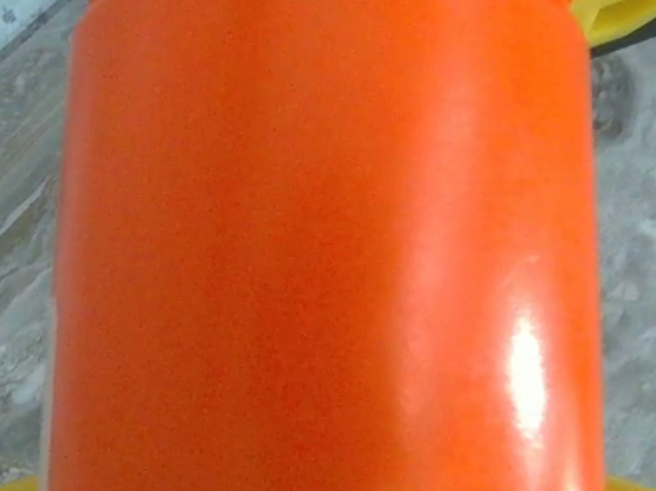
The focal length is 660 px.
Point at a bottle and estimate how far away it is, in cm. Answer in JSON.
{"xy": [322, 313], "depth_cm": 5.1}
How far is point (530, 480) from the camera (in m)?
0.054
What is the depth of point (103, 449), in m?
0.054
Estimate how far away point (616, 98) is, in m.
0.436
